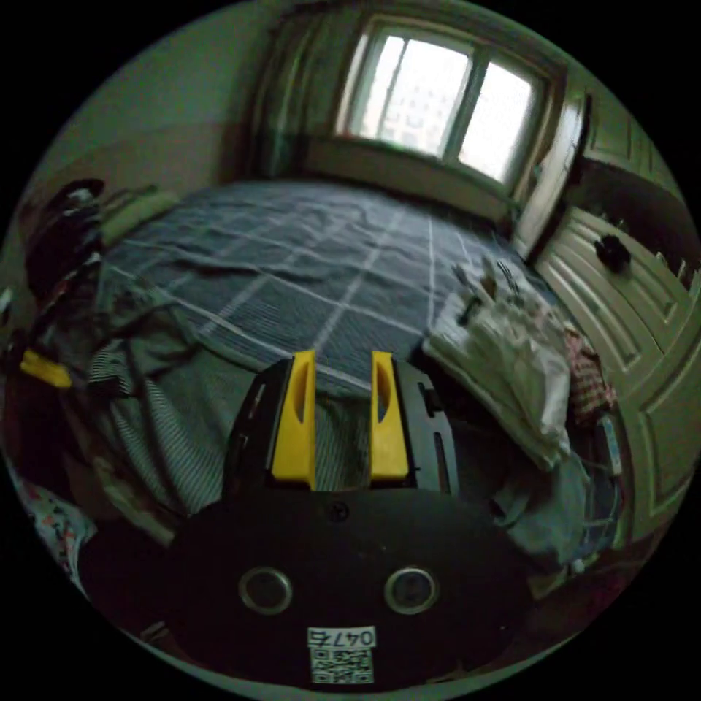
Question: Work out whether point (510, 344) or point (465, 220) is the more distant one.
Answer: Point (465, 220)

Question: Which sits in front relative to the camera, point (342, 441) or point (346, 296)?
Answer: Point (342, 441)

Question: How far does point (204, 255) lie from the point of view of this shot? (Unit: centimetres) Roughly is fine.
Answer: About 62 cm

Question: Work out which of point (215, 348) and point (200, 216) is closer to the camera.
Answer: Point (215, 348)

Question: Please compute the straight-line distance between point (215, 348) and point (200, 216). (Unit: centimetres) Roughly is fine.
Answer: About 111 cm

